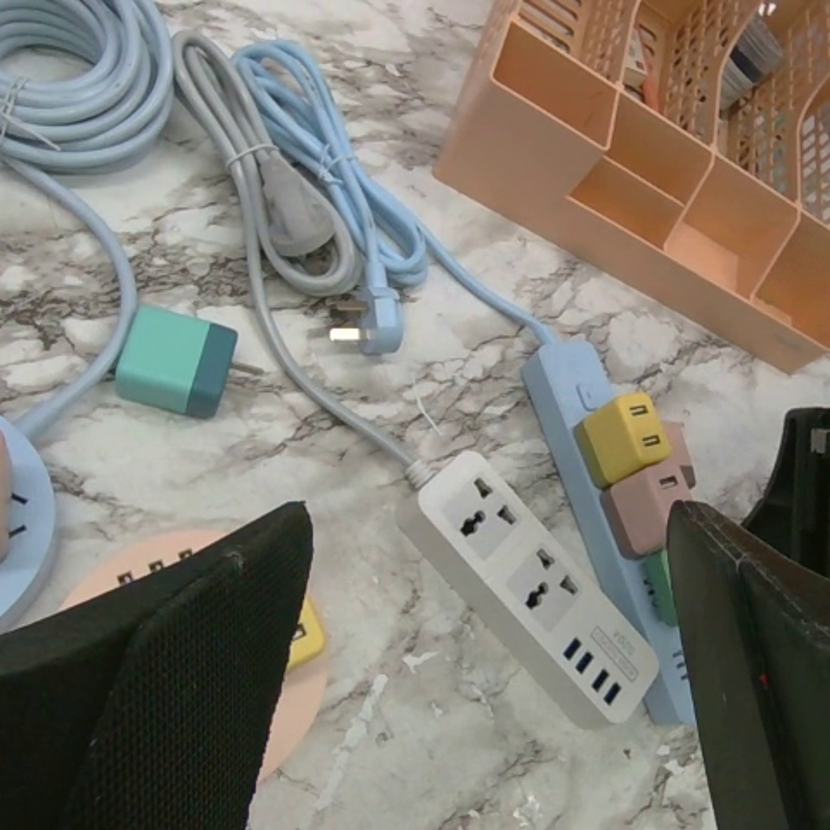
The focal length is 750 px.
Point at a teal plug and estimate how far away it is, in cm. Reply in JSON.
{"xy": [175, 362], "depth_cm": 34.1}
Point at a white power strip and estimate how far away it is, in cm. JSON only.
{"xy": [466, 519], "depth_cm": 37.8}
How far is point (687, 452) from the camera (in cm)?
47.5
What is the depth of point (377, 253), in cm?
41.7
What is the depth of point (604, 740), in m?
0.40
